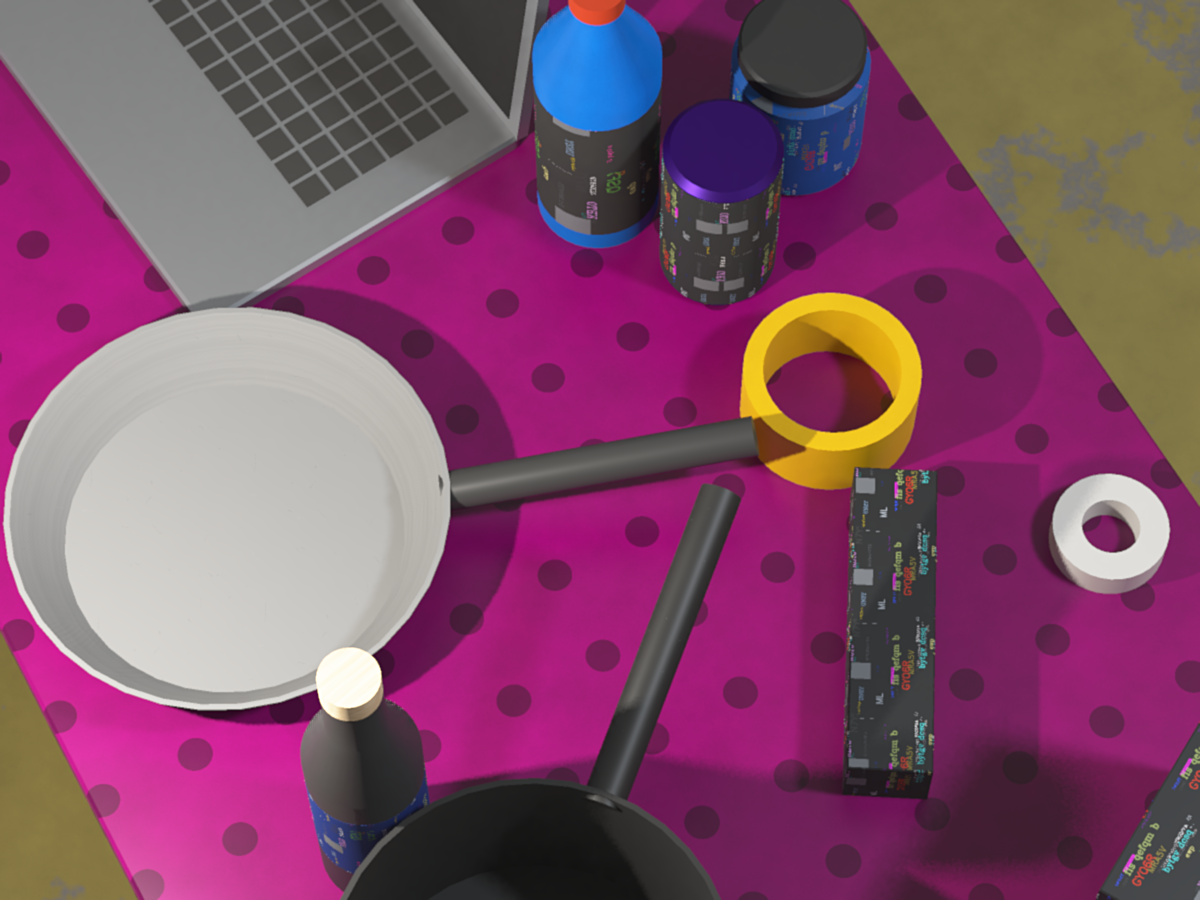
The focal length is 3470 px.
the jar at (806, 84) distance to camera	1.91 m
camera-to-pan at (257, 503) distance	1.91 m
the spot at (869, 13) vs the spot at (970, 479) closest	The spot at (970, 479)
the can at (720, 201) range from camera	1.86 m
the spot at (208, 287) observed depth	1.96 m
